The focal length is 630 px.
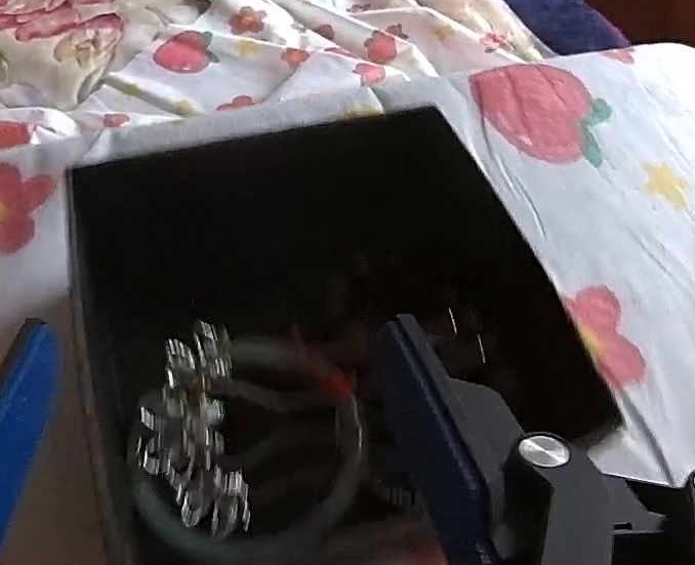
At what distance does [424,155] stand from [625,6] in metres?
1.46

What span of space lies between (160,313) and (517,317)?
0.387 feet

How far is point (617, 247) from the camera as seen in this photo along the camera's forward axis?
0.26 meters

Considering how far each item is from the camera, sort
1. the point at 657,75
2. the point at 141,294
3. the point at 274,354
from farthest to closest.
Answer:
the point at 657,75
the point at 141,294
the point at 274,354

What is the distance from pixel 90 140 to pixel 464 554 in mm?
246

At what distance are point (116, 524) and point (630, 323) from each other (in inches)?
7.99

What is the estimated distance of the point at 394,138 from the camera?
8.27 inches

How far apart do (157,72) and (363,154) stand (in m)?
0.58

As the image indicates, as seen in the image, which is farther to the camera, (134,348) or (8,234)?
(8,234)

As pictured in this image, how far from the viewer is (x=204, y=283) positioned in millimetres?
218

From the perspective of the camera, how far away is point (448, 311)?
216 millimetres

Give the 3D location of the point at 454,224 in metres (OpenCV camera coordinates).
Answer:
(0.036, -0.019, 0.212)

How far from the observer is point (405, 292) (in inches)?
8.96

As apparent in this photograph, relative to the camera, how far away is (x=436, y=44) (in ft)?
2.42

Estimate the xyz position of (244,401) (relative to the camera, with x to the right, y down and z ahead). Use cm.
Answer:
(-2.9, 3.5, 18.2)

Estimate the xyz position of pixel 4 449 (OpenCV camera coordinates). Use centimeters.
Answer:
(-5.0, 2.7, 8.3)

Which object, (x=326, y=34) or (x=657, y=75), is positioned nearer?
(x=657, y=75)

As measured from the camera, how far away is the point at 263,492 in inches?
6.81

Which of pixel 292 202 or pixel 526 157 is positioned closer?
pixel 292 202

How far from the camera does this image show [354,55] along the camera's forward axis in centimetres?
73.0

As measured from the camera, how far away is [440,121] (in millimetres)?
208

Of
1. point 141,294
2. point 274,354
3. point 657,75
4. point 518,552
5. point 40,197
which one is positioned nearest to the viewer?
point 518,552

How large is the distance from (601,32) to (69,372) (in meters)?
0.94
